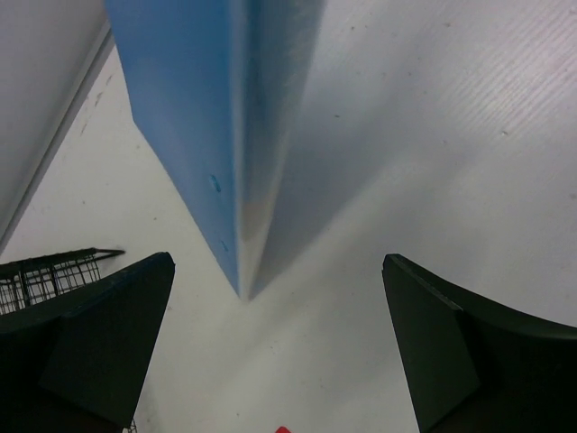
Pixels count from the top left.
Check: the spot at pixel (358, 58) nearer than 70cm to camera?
yes
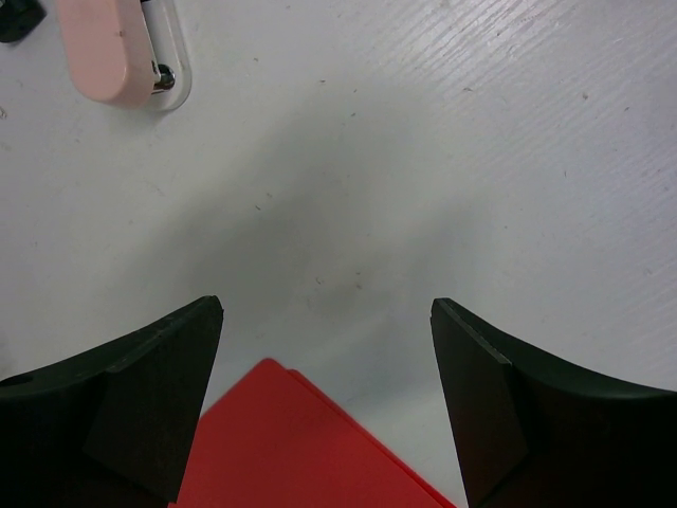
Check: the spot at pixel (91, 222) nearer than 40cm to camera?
yes
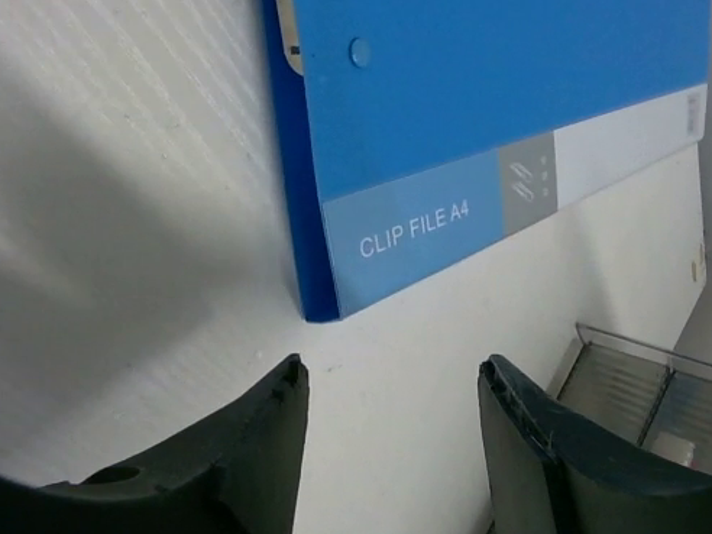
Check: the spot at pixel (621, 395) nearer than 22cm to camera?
no
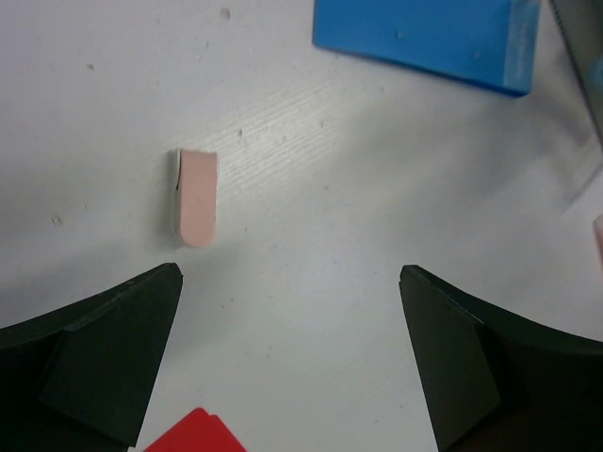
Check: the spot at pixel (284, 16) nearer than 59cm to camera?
yes
